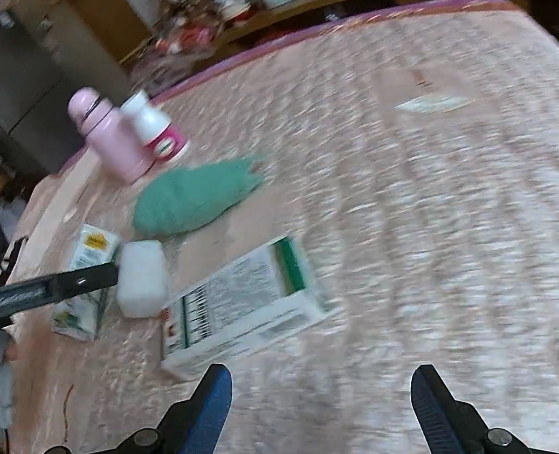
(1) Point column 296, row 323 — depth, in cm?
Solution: Measured from the camera, point column 296, row 323 is 17.7 cm away.
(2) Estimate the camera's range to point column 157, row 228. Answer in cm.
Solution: The camera is separated from point column 157, row 228 by 27.8 cm.
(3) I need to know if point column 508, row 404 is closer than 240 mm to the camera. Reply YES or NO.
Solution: YES
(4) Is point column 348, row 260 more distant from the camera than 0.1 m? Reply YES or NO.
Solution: YES
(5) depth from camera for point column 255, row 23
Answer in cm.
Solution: The distance from the camera to point column 255, row 23 is 123.8 cm.
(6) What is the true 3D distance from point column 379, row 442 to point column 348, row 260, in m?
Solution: The distance from point column 379, row 442 to point column 348, row 260 is 0.109 m.
